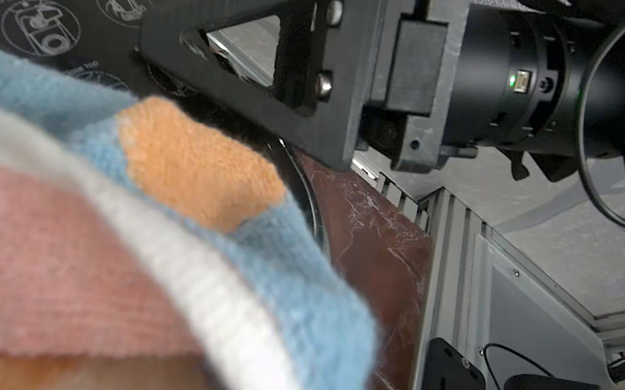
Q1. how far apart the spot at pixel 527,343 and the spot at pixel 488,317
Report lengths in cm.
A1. 6.8

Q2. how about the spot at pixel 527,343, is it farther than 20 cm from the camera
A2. Yes

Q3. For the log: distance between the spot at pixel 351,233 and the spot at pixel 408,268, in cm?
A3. 8.4

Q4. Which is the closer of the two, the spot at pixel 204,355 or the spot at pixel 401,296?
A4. spot at pixel 204,355

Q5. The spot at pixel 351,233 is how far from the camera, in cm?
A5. 49.5

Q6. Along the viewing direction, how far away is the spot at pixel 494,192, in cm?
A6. 62.0

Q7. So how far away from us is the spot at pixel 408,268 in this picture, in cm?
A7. 52.6

